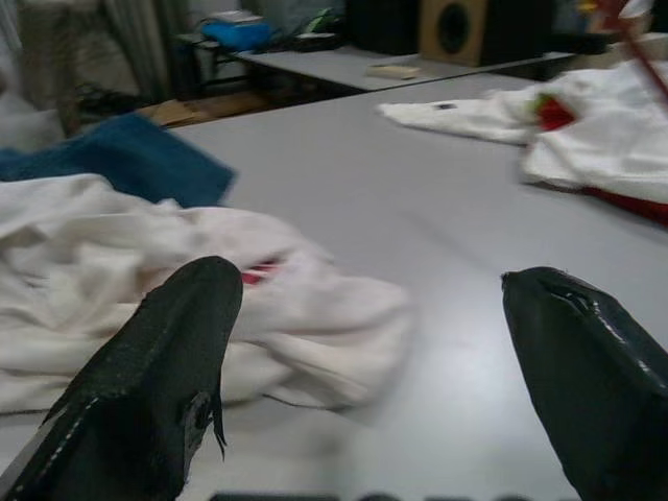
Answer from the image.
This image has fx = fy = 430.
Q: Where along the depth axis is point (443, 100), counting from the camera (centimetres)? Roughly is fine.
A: 78 cm.
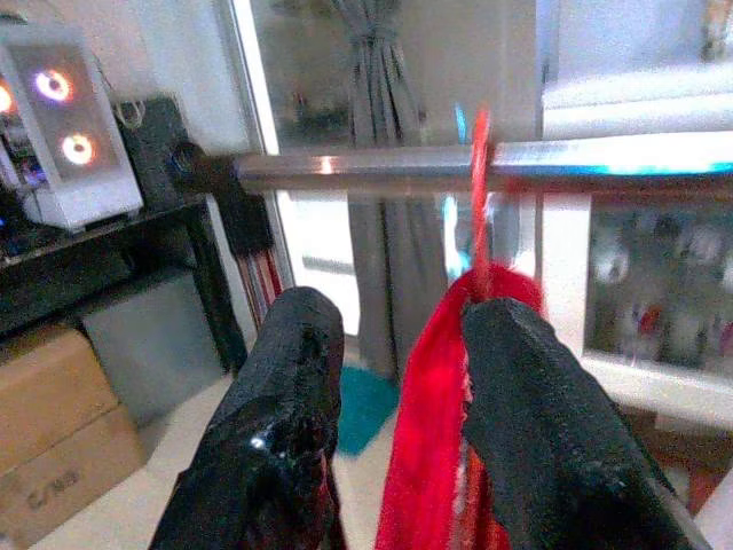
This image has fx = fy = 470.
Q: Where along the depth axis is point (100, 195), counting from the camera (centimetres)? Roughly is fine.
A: 108 cm.
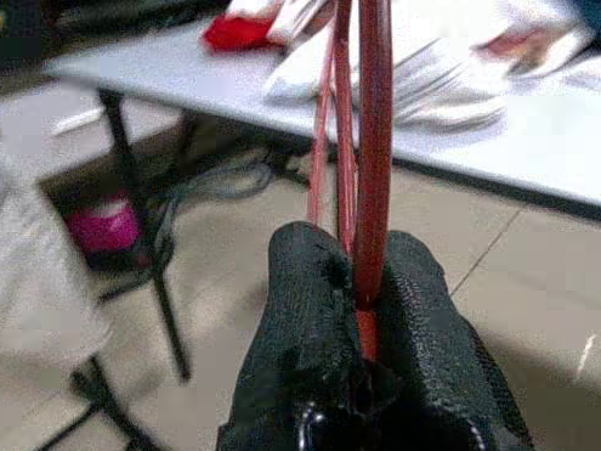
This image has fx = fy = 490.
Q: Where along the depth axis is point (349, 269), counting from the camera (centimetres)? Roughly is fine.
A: 8 cm.
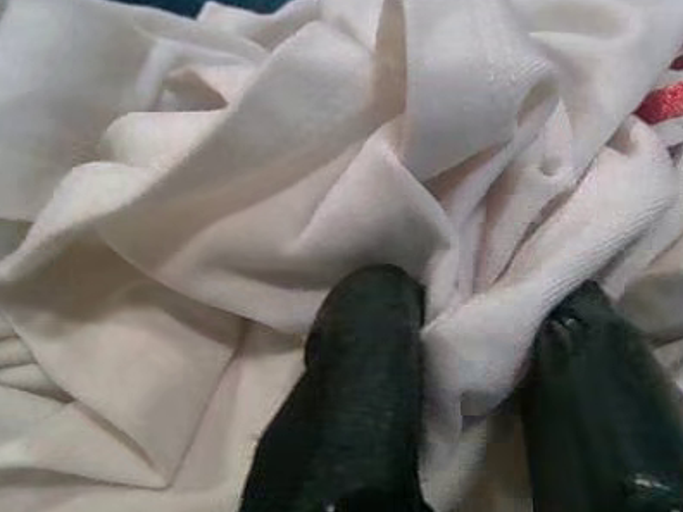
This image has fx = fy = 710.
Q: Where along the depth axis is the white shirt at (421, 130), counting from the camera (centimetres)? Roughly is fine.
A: 8 cm.
